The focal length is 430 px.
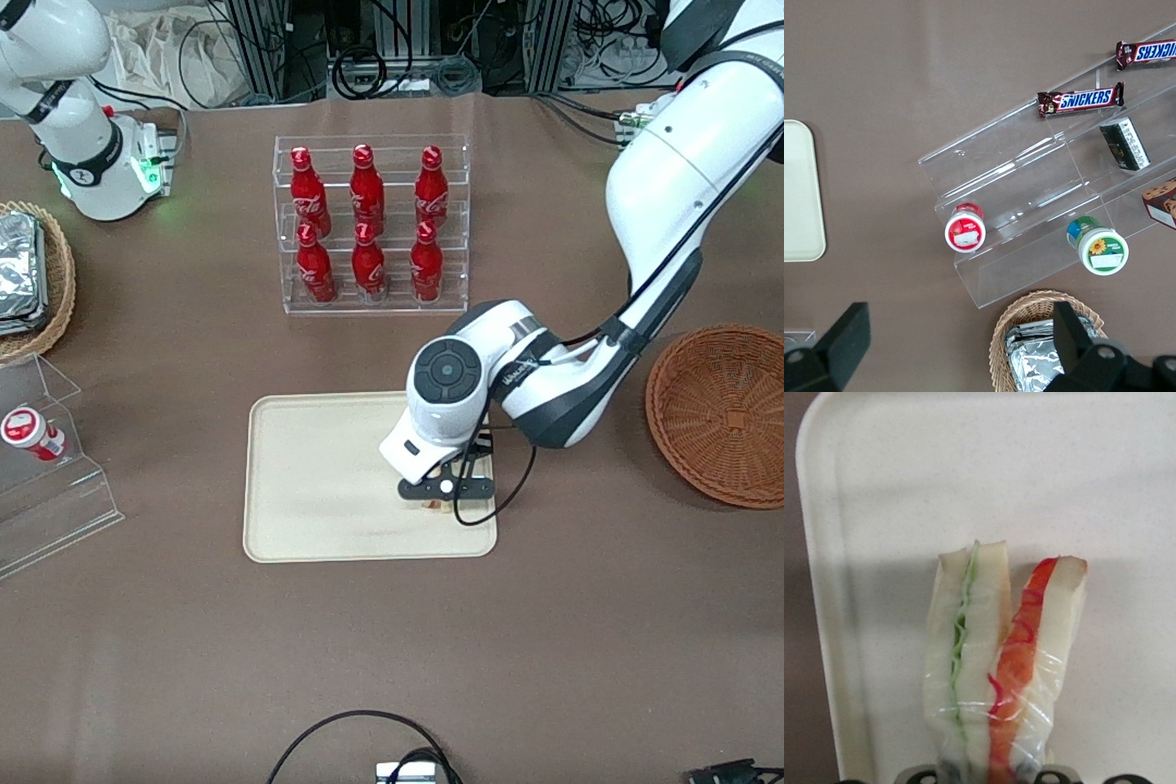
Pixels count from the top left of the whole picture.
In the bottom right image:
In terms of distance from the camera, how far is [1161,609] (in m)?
0.181

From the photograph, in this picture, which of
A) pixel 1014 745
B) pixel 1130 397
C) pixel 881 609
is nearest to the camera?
pixel 1014 745

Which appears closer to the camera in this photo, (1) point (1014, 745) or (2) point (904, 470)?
(1) point (1014, 745)

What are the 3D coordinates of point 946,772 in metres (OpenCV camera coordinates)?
(-0.010, 0.054, 0.126)

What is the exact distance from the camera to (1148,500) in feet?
0.574

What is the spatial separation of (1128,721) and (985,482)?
12.4 centimetres

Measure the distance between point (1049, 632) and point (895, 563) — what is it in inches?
3.35

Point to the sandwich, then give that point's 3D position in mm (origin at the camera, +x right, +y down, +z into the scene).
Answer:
(1000, 658), at (6, 22, 133)

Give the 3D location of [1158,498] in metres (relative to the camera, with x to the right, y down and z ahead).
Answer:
(0.074, -0.037, 0.174)

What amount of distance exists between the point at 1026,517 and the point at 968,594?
0.051 m

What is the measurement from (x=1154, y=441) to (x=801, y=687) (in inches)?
7.52

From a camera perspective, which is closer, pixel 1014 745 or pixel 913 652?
pixel 1014 745

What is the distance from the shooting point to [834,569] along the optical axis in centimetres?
19.5

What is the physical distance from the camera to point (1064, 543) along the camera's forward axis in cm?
18.2

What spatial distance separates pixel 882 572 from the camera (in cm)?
19.4

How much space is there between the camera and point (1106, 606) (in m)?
0.184

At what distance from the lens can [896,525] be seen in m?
0.190

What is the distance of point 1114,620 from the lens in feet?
0.603
